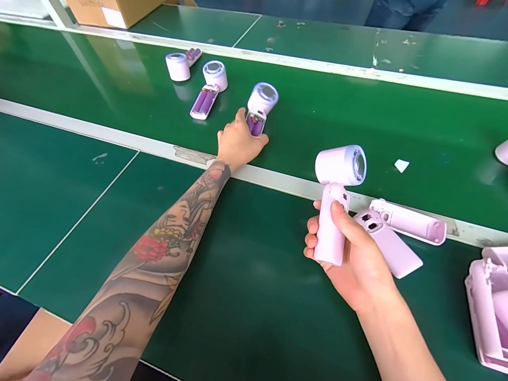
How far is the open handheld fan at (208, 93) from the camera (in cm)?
55.9
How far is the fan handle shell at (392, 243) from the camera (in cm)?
33.6
